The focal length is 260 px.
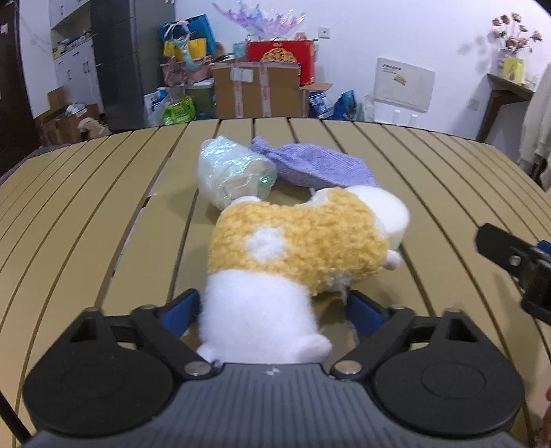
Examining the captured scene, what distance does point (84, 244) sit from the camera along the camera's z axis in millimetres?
195

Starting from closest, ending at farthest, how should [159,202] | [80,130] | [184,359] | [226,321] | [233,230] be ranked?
[184,359]
[226,321]
[233,230]
[159,202]
[80,130]

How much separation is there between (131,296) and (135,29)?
79.42 inches

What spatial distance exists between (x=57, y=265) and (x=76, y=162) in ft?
0.871

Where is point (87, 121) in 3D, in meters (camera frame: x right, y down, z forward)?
(-1.644, -0.959, 1.681)

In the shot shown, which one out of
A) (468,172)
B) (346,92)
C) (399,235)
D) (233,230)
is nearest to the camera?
(233,230)

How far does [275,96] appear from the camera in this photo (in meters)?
1.263

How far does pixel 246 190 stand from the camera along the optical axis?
200 millimetres

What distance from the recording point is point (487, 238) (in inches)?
4.45

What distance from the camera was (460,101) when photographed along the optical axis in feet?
4.423

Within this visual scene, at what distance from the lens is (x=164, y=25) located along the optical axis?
1.346m

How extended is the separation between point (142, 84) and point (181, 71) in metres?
0.314

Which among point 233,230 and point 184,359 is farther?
point 233,230

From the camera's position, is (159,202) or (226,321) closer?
(226,321)

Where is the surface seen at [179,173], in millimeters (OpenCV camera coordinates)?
(-111, -66, 283)

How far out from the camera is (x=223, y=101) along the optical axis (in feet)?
4.476

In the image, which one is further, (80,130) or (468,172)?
(80,130)

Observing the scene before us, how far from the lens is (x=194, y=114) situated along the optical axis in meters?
1.702

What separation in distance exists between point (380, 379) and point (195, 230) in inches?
7.31

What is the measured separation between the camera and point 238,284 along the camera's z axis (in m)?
0.113

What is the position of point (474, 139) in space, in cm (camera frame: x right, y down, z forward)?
(156.7, -71.2, 147.6)

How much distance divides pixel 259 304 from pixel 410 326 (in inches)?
2.41

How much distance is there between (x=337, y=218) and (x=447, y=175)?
28.2 centimetres
